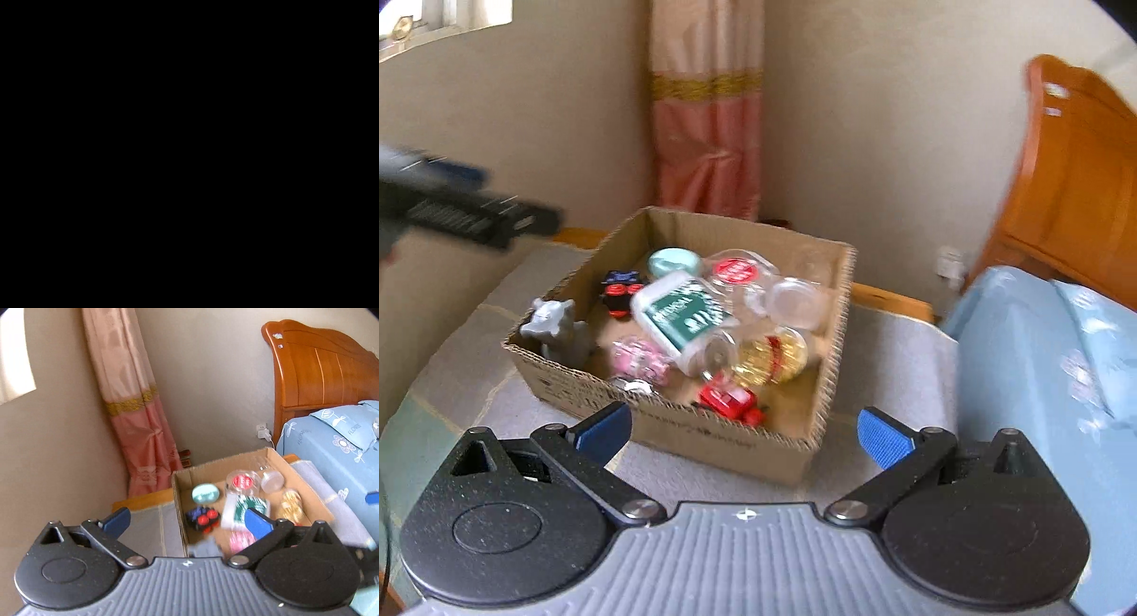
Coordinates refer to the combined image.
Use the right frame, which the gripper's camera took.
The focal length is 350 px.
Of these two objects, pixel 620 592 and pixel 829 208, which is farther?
pixel 829 208

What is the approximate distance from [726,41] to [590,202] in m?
0.423

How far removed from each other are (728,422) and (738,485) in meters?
0.083

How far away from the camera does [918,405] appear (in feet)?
1.040

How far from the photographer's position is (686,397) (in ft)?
0.965

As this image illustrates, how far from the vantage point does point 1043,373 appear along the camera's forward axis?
1.621ft

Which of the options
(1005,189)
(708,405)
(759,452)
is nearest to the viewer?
(759,452)

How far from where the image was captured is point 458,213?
10.2 cm

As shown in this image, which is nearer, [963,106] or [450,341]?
[450,341]

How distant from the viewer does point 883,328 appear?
1.272 feet

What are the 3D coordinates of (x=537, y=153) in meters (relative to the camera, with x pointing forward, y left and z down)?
(0.454, 0.341, -0.281)

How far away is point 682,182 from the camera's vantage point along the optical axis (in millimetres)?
770

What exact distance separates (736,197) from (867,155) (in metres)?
0.412

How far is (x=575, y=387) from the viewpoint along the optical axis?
0.772ft

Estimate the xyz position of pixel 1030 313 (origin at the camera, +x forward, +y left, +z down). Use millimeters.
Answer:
(607, -646, -27)

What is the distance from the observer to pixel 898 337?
380mm

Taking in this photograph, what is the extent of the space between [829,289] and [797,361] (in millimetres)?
156
